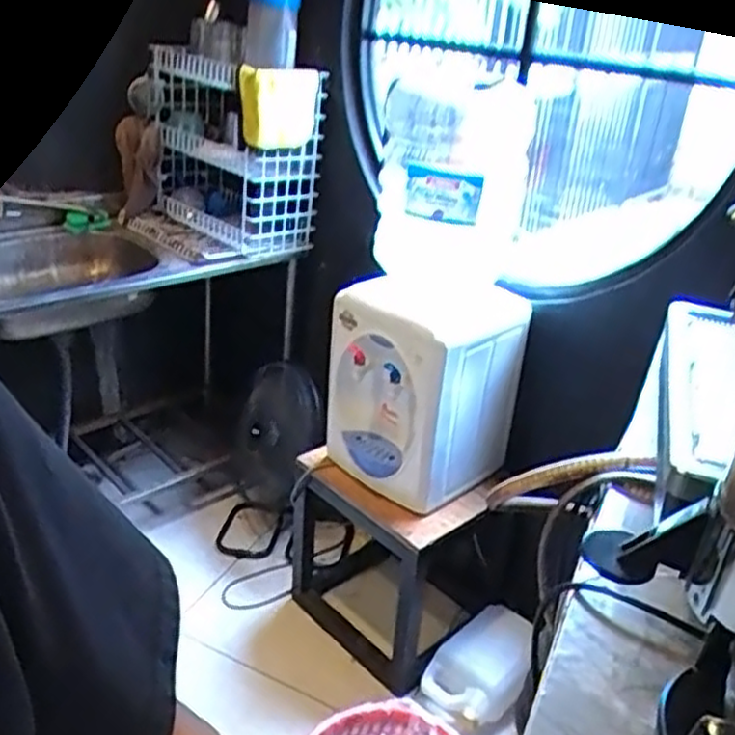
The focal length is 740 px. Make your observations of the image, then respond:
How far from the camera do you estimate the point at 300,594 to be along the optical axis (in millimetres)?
1931

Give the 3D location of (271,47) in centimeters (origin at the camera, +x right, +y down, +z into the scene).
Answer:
(-21.0, -69.8, 161.3)

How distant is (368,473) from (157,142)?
1005mm

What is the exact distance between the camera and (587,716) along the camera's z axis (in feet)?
1.95

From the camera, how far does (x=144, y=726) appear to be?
322 mm

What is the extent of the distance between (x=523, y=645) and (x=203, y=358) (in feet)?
4.06

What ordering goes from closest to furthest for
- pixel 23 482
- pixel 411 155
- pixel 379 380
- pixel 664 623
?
pixel 23 482, pixel 664 623, pixel 411 155, pixel 379 380

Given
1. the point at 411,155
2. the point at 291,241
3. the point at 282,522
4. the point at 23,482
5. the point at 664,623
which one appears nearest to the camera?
the point at 23,482

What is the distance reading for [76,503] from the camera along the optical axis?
1.096ft

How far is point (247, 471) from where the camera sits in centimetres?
211.6

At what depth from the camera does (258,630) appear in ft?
6.46

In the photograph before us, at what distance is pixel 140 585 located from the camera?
0.36 meters

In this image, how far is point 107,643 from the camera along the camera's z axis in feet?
1.04

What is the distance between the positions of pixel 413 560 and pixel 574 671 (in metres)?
0.90

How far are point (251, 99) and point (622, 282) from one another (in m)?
0.86

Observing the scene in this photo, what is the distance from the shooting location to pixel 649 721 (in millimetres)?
601

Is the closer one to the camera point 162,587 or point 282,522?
point 162,587

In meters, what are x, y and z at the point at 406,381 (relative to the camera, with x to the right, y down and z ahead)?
(0.076, 0.027, 1.430)

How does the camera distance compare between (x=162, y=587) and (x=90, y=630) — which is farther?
(x=162, y=587)

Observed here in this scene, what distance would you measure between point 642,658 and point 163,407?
1.84 metres

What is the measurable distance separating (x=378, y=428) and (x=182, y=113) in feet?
3.16

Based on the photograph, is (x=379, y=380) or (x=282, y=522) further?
(x=282, y=522)

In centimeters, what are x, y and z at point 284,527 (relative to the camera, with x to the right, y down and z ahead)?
(-22.8, 43.6, 201.8)
